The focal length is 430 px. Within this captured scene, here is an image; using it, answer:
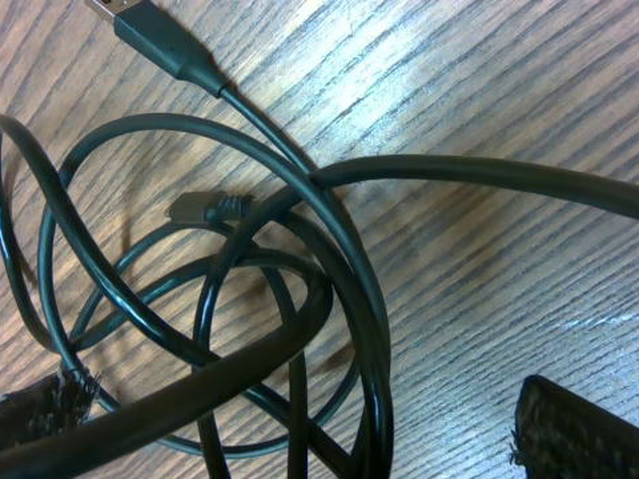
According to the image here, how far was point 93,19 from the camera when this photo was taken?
144 mm

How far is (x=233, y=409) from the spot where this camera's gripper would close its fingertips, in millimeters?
83

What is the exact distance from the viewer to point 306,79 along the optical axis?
13.2 cm

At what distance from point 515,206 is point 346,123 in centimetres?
5.5

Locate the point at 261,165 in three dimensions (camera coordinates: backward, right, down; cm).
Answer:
(-14.1, -1.9, -2.4)

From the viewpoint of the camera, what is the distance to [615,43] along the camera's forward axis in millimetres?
111

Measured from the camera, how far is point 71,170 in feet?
0.50

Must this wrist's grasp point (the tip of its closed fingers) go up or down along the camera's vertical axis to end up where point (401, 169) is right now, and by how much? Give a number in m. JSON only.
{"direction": "up", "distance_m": 0.054}

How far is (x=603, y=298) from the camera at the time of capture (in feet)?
0.41

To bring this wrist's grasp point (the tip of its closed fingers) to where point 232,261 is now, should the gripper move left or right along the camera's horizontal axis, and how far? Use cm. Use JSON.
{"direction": "left", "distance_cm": 2.4}

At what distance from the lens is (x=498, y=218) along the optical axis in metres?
0.13

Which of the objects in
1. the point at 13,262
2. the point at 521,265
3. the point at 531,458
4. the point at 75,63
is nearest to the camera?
the point at 531,458

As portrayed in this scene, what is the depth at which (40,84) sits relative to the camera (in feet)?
0.51

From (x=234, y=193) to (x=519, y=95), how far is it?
0.298 ft

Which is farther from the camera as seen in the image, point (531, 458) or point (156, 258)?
point (156, 258)

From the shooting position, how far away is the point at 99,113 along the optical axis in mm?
151

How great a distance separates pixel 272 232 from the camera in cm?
14.3

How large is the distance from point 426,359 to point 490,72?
8.9cm

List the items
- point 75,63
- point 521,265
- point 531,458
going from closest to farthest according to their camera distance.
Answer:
1. point 531,458
2. point 521,265
3. point 75,63

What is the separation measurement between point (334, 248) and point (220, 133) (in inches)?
2.06

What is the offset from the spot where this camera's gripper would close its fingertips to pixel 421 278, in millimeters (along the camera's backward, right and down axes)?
(-42, 34, -22)

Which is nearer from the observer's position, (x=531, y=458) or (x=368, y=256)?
(x=531, y=458)

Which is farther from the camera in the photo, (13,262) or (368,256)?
(13,262)

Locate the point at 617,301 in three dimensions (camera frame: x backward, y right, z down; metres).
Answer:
(-0.124, 0.085, 0.018)

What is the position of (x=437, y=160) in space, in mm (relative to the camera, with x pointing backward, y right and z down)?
(-119, 32, -22)

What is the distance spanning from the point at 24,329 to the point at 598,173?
22.0cm

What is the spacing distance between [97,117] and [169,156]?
0.103 feet
